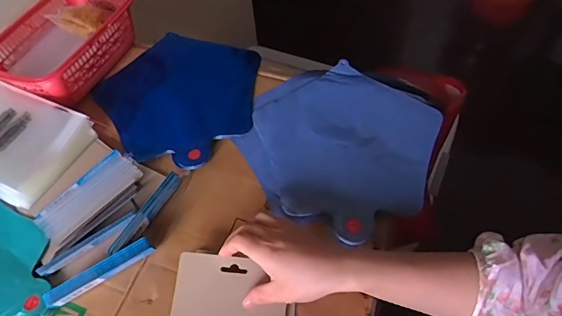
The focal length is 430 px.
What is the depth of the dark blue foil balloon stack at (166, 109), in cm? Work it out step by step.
Edges: (92, 96), (253, 96)
Actual span ≈ 22.8 cm
Span in pixels = 253 − 92 = 161 px
Distance from the camera = focal length × actual span ÷ span in pixels = 430 × 22.8 ÷ 161 = 60.9 cm
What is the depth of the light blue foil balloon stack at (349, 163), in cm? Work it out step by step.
Edges: (252, 111), (425, 187)
Actual span ≈ 24.4 cm
Span in pixels = √((425 − 252)² + (187 − 111)²) = 189 px
Distance from the camera = focal length × actual span ÷ span in pixels = 430 × 24.4 ÷ 189 = 55.5 cm
